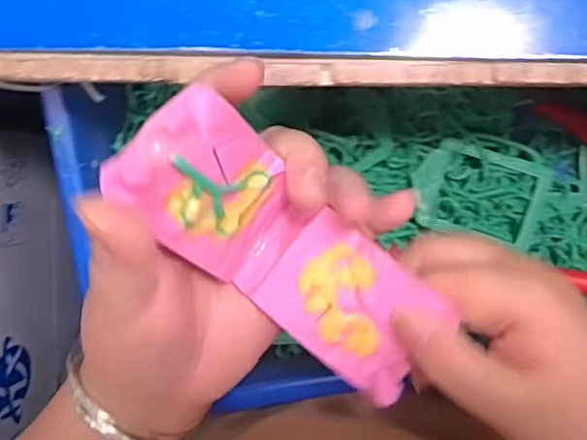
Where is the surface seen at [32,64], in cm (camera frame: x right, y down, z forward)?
(-10.5, -6.3, 25.0)

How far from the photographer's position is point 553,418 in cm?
20.7

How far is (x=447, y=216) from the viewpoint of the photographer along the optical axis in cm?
34.1

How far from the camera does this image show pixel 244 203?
21.0 centimetres

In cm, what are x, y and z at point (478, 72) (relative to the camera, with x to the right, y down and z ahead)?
(6.9, -5.5, 23.0)

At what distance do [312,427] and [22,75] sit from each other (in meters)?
0.225

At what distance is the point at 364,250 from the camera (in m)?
0.224

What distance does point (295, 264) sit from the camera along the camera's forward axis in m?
0.230

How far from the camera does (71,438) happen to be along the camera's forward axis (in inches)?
9.88

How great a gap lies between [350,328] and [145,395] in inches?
3.16

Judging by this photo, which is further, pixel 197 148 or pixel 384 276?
pixel 384 276

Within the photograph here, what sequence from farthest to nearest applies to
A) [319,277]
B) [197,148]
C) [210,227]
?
[319,277] > [210,227] > [197,148]

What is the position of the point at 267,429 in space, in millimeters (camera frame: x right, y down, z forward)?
(-14, 113, 334)

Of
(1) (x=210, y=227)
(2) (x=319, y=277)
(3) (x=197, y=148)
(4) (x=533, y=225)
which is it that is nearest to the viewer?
(3) (x=197, y=148)

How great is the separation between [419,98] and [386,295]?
15.8cm

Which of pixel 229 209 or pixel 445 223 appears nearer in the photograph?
pixel 229 209

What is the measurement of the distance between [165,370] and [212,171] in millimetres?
76

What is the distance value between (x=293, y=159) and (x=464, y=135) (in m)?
0.156

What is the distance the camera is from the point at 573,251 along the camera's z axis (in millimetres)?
334

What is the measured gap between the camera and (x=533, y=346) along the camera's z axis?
214 millimetres

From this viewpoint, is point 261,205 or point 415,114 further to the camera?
point 415,114

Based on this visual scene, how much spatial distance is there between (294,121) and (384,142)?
0.051 meters

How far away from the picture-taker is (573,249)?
1.096 ft
